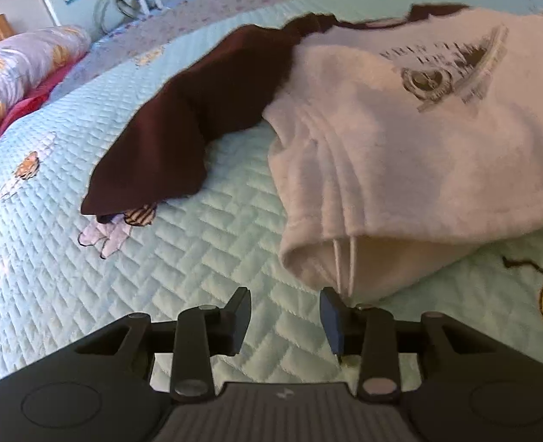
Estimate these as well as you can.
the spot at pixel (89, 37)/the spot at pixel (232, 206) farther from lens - the spot at pixel (89, 37)
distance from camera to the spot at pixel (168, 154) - 249 mm
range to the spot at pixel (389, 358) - 69 mm
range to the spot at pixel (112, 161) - 253 mm
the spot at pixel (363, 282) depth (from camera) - 142 mm
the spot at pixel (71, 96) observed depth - 687 mm
